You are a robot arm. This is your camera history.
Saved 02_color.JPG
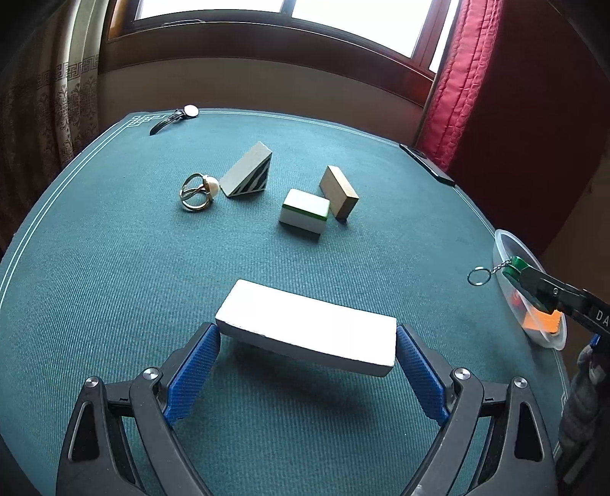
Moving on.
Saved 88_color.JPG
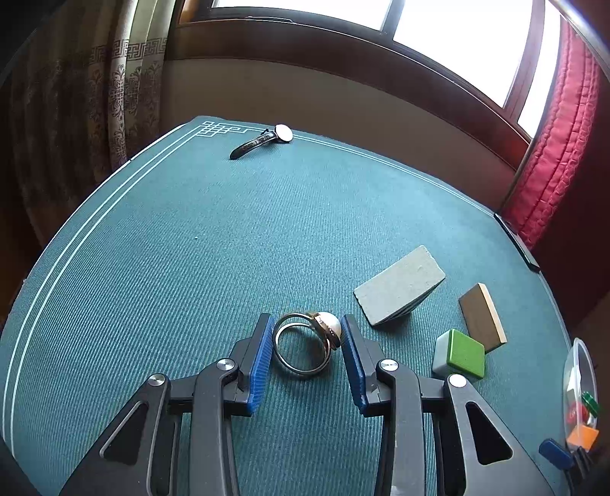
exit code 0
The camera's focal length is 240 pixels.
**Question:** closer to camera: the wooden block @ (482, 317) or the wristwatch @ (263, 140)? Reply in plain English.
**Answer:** It looks like the wooden block is nearer.

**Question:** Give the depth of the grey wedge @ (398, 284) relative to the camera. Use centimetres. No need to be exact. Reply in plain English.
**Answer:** Close to 15 cm.

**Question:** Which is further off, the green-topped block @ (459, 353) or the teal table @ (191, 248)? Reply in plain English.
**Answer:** The teal table is deeper.

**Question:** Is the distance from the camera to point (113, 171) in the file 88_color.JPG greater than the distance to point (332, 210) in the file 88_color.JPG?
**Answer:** Yes

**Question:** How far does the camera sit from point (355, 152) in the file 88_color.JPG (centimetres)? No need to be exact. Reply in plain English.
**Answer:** Roughly 36 cm from the viewpoint.

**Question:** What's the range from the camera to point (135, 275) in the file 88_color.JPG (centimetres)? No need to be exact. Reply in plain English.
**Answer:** About 13 cm from the camera.

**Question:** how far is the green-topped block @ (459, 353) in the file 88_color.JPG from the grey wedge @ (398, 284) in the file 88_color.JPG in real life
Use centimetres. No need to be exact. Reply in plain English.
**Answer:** Around 7 cm.

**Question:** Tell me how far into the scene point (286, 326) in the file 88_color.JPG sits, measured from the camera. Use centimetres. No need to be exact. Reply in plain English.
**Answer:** Roughly 13 cm.

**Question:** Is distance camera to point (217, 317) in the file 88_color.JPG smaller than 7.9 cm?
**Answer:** No

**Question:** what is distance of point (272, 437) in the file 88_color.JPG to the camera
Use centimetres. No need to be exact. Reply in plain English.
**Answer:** Maybe 9 cm.

